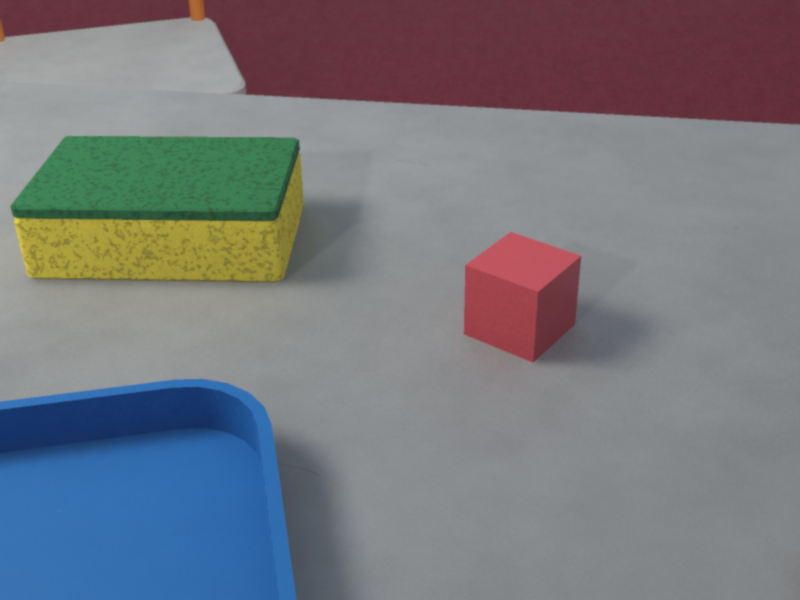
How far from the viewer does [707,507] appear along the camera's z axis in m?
0.332

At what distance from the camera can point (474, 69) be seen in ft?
10.109

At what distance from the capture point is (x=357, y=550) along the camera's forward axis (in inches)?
12.56

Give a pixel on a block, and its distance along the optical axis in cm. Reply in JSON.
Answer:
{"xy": [521, 295], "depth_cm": 38.8}

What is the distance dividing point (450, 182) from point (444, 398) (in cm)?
17.8

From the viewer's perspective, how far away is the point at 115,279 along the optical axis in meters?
0.454

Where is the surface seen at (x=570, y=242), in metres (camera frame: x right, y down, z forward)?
(0.079, -0.027, 0.477)

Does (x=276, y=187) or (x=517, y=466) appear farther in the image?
(x=276, y=187)

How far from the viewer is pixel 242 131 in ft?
1.935

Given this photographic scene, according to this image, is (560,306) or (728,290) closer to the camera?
(560,306)

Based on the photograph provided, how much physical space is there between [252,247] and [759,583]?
24.1cm

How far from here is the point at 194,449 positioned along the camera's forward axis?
1.165 ft

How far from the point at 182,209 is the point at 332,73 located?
8.910 feet

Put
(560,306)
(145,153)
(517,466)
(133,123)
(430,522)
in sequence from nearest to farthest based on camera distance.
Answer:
(430,522) → (517,466) → (560,306) → (145,153) → (133,123)

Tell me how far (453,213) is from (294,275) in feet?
0.301

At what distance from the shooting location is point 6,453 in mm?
355

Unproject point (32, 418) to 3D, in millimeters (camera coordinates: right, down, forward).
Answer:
(-125, 40, 350)

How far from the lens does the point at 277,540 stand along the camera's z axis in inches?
11.57
